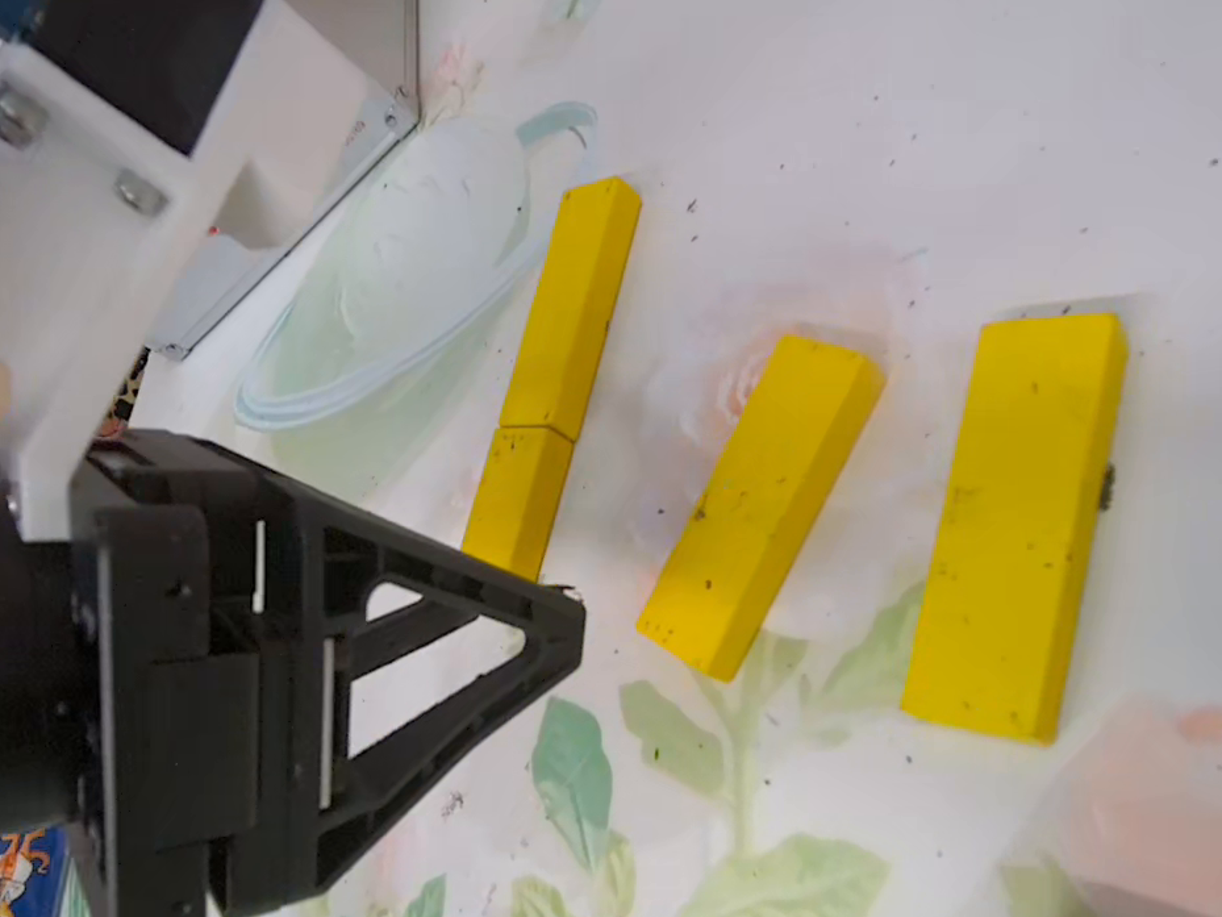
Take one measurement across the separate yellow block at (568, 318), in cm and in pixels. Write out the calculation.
Physical size ≈ 9.2 cm
Endpoints: (540, 426), (606, 179)
Size in the image = √((606 − 540)² + (426 − 179)²) = 256 px
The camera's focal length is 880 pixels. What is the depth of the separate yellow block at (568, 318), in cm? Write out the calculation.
Depth = focal length × physical size / size in the image = 880 × 9.2 / 256 = 31.6 cm
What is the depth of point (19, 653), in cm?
13.7
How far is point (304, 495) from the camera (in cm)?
14.7
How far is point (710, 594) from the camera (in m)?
0.251
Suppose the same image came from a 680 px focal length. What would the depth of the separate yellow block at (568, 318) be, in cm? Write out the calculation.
Depth = focal length × physical size / size in the image = 680 × 9.2 / 256 = 24.4 cm
